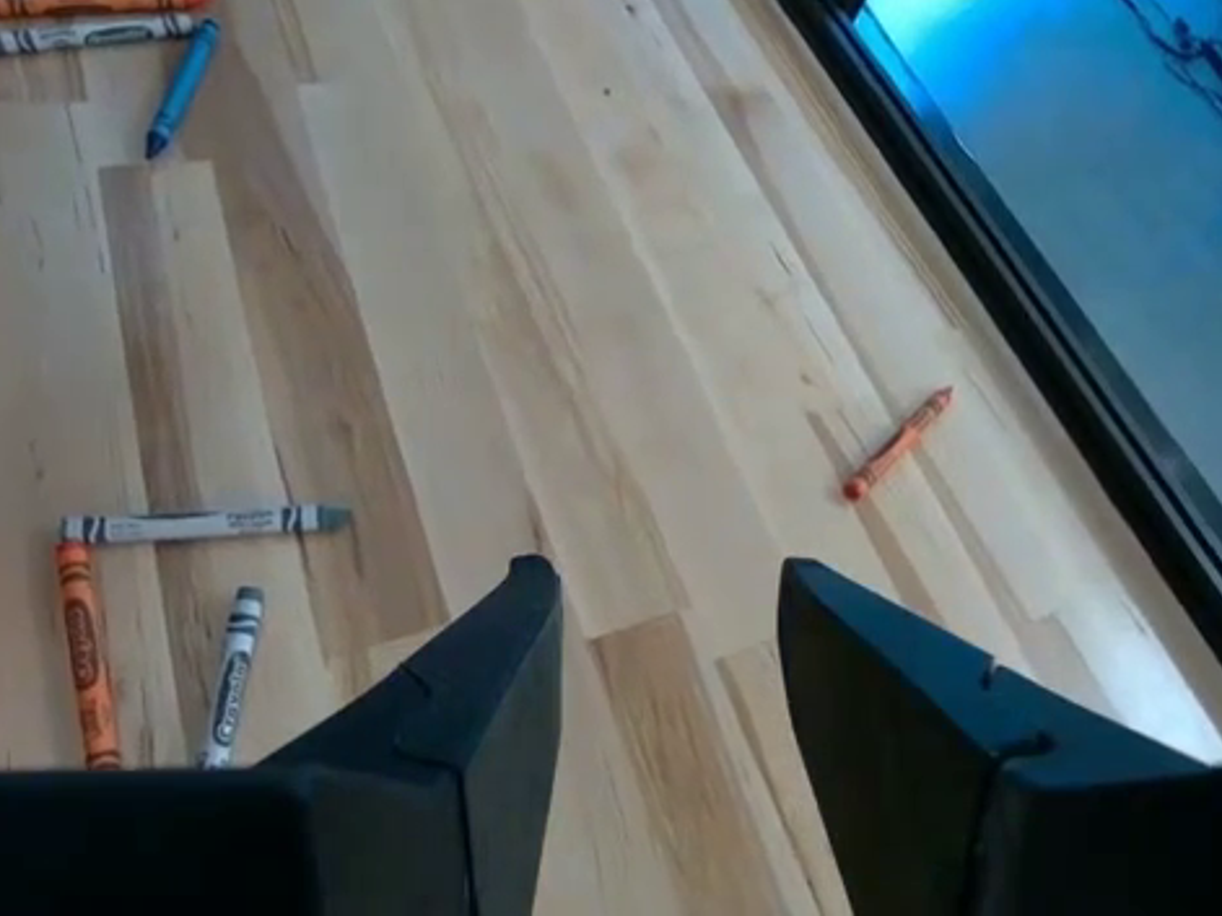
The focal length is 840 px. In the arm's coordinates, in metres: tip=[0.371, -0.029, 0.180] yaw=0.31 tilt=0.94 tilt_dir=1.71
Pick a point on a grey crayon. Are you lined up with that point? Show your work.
Grey crayon: pixel (310, 517)
Going straight down, the gripper lands at: (502, 821)
Gap right in the image ~ -0.076 m
Gap up in the image ~ 0.095 m
Image right, in the arm's axes = (cos(yaw), sin(yaw)) = (cos(0.31), sin(0.31)) = (0.952, 0.305)
Image up, in the arm's axes = (-sin(yaw), cos(yaw)) = (-0.305, 0.952)
Move = gap right * image right + gap up * image up = -0.076 * (0.952, 0.305) + 0.095 * (-0.305, 0.952) = (-0.101, 0.067) m
Target = tip + move = (0.371, -0.029) + (-0.101, 0.067) = (0.270, 0.038) m
Length of the move = sqrt((-0.101)**2 + 0.067**2) = 0.121 m
Lined up (within 0.02 m)? 0.121 >= 0.02, so no
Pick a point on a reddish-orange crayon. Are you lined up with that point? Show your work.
Reddish-orange crayon: pixel (919, 421)
Going straight down, the gripper lands at: (502, 821)
Gap right in the image ~ 0.181 m
Gap up in the image ~ 0.178 m
Image right, in the arm's axes = (cos(yaw), sin(yaw)) = (cos(0.31), sin(0.31)) = (0.952, 0.305)
Image up, in the arm's axes = (-sin(yaw), cos(yaw)) = (-0.305, 0.952)
Move = gap right * image right + gap up * image up = 0.181 * (0.952, 0.305) + 0.178 * (-0.305, 0.952) = (0.118, 0.225) m
Target = tip + move = (0.371, -0.029) + (0.118, 0.225) = (0.489, 0.196) m
Length of the move = sqrt(0.118**2 + 0.225**2) = 0.254 m
Lined up (within 0.02 m)? 0.254 >= 0.02, so no
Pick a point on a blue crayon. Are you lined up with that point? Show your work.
Blue crayon: pixel (182, 89)
Going straight down, the gripper lands at: (502, 821)
Gap right in the image ~ -0.169 m
Gap up in the image ~ 0.293 m
Image right, in the arm's axes = (cos(yaw), sin(yaw)) = (cos(0.31), sin(0.31)) = (0.952, 0.305)
Image up, in the arm's axes = (-sin(yaw), cos(yaw)) = (-0.305, 0.952)
Move = gap right * image right + gap up * image up = -0.169 * (0.952, 0.305) + 0.293 * (-0.305, 0.952) = (-0.250, 0.227) m
Target = tip + move = (0.371, -0.029) + (-0.250, 0.227) = (0.121, 0.198) m
Length of the move = sqrt((-0.250)**2 + 0.227**2) = 0.338 m
Lined up (within 0.02 m)? 0.338 >= 0.02, so no
